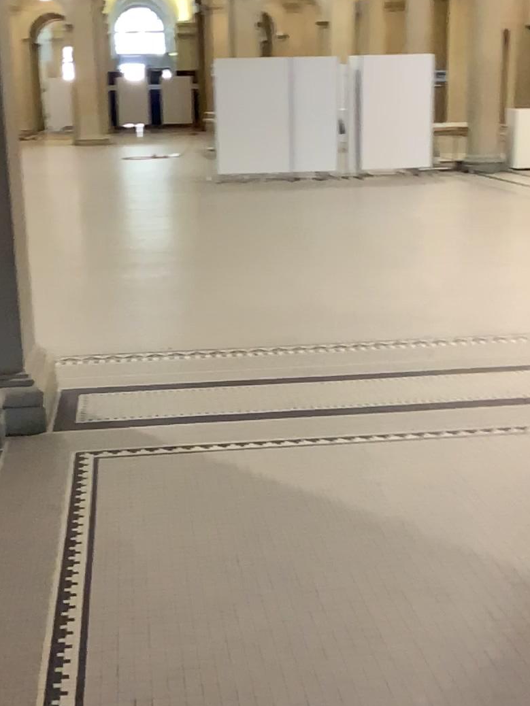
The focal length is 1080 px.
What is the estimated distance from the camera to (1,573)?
3.51 metres

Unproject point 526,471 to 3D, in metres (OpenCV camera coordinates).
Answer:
(1.04, 0.47, 4.32)

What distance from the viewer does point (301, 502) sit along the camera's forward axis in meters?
4.06

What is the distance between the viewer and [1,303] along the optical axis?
4.88 m

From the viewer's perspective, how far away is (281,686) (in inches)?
111

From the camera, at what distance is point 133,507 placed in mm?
4035

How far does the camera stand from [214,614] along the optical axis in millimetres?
3217

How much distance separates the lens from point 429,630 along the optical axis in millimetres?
3100

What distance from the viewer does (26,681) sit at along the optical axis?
2.88 meters

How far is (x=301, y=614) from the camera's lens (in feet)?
10.5
